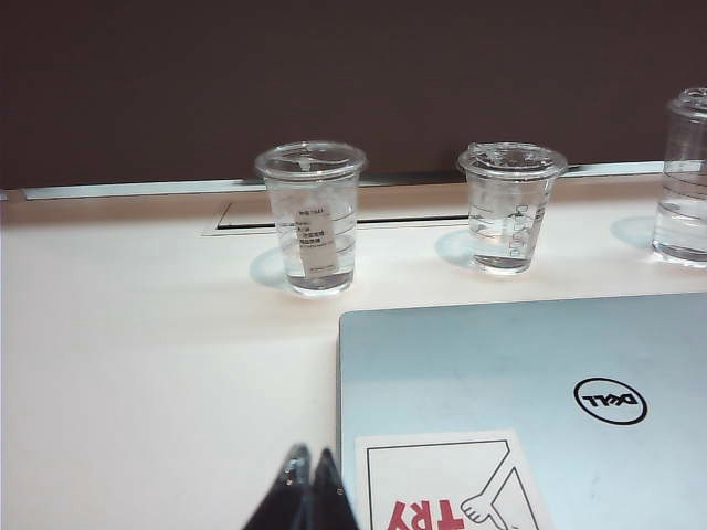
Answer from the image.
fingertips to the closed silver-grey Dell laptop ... 258 mm
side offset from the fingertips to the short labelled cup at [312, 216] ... left by 36 mm
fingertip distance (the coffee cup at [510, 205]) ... 391 mm
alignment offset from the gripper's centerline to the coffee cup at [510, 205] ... right by 138 mm / down by 90 mm
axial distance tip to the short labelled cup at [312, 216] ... 320 mm
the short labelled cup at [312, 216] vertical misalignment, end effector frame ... down by 87 mm
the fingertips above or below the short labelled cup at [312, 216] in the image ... below
